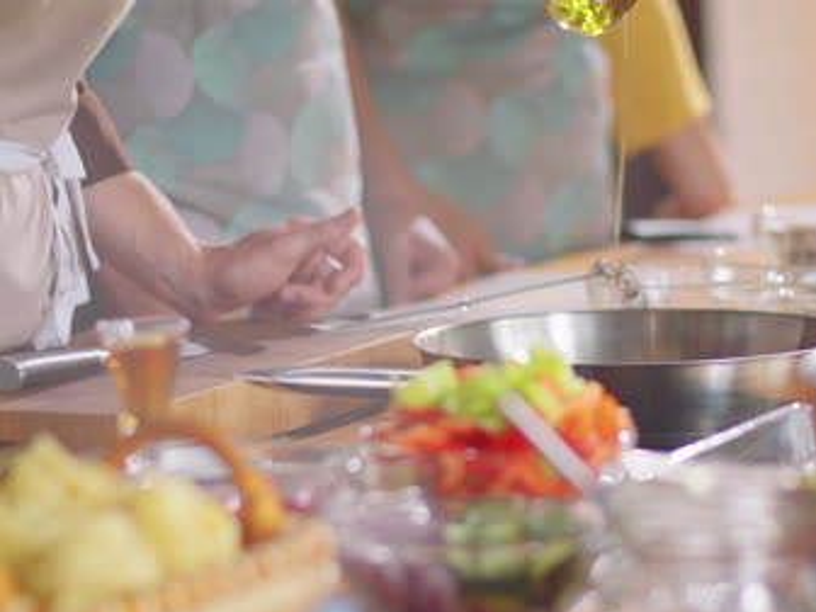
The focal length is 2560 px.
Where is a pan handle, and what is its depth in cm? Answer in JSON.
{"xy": [331, 380], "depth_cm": 159.0}
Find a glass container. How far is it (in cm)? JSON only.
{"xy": [142, 365], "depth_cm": 146.0}
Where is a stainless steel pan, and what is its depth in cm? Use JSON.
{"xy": [630, 363], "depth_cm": 157.6}
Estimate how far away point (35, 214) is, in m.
1.88
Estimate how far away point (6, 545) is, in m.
1.14
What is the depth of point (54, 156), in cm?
190.5
